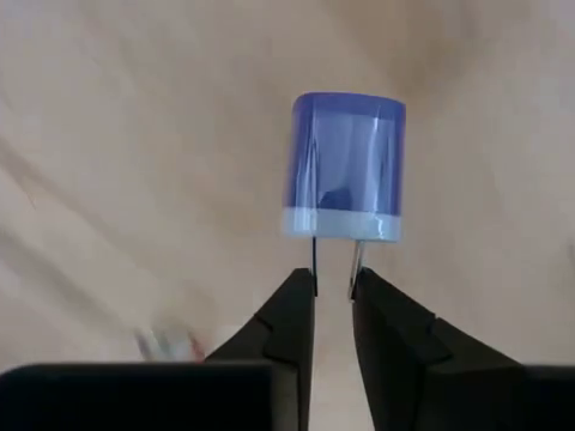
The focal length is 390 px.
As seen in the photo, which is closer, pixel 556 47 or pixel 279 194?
pixel 556 47

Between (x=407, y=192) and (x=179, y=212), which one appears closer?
(x=407, y=192)

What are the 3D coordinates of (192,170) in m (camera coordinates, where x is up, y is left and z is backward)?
(0.020, 0.042, -0.173)

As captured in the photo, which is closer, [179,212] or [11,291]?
[179,212]

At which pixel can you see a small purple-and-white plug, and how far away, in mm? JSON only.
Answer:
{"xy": [345, 168], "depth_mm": 103}

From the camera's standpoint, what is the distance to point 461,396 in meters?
0.047

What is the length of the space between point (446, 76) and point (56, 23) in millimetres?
147

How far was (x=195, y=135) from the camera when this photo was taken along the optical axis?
165 millimetres

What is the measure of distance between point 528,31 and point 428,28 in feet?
0.108

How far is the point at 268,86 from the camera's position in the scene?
0.491 feet

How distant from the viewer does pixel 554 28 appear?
126 millimetres

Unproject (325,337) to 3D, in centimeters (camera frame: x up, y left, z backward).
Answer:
(-6.6, -2.1, -21.2)

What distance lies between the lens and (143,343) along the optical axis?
238 millimetres

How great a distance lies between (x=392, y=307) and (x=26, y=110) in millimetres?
175

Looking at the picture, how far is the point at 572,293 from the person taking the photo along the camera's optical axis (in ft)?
0.574

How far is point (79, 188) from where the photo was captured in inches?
7.37

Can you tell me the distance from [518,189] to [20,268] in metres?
0.257

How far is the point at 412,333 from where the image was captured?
0.221 feet
